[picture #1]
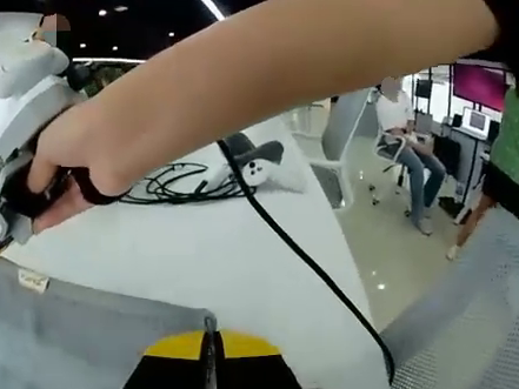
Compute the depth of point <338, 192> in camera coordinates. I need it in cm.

It's roughly 109.0 cm from the lens.

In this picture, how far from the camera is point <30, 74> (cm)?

That's 9.7 cm.

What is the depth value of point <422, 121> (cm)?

Point <422, 121> sits about 413.0 cm away.

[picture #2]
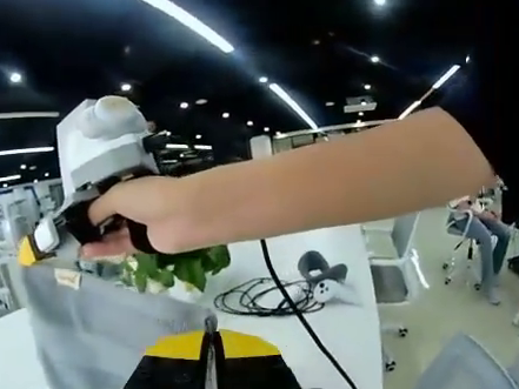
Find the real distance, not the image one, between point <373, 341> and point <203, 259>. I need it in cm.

It comes to 48.0 cm.

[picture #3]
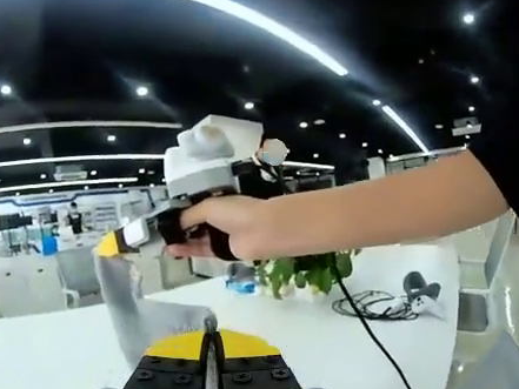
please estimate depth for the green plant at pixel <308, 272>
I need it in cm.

That's 81.9 cm.

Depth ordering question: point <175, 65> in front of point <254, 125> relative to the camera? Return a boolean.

true

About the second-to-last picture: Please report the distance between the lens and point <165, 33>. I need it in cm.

239.1 cm or so.

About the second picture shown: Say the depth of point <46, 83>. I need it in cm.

216.1 cm, roughly.

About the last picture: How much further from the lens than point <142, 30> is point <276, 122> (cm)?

Around 254.9 cm deeper.

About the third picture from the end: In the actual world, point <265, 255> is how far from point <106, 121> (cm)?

About 27.0 cm.

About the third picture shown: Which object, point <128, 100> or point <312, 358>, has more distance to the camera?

The farther one is point <128, 100>.

